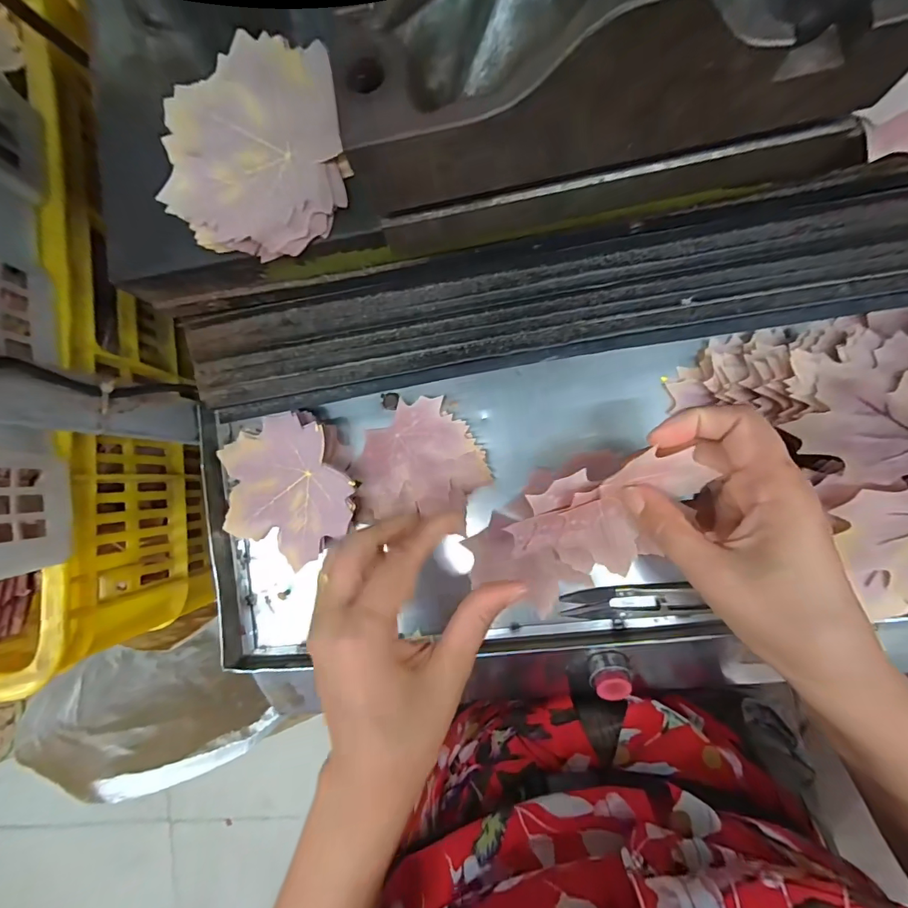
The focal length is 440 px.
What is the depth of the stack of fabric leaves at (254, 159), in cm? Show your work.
Endpoints: (264, 32), (264, 262)
Physical size ≈ 10.9 cm
Size in pixels = 262 − 32 = 230 px
Distance = focal length × physical size ÷ size in pixels = 440 × 10.9 ÷ 230 = 20.9 cm
